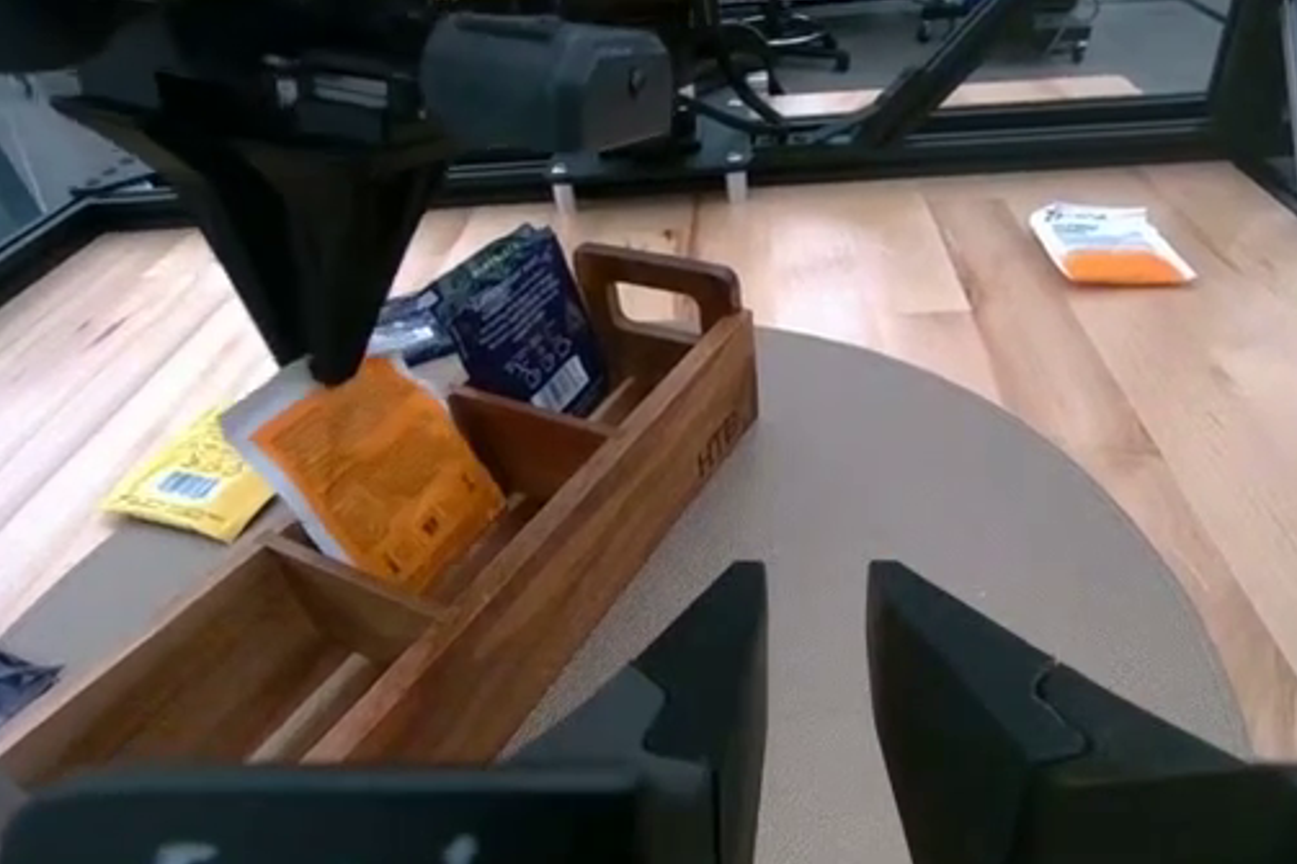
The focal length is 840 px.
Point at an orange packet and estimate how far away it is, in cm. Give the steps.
Location: (357, 447)
Edge pixels: (290, 364), (450, 560)
Size in the image = sqrt((450 - 290)^2 + (560 - 364)^2) = 253 px
Real size ≈ 7.4 cm
Distance from the camera = focal length * real size / size in the image = 840 * 7.4 / 253 = 24.6 cm
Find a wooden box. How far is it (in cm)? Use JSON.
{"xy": [305, 666], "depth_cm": 24.1}
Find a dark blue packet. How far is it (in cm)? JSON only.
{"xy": [511, 313], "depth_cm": 29.0}
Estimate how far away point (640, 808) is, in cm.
3.6
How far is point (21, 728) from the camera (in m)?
0.185
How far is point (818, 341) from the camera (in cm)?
37.9
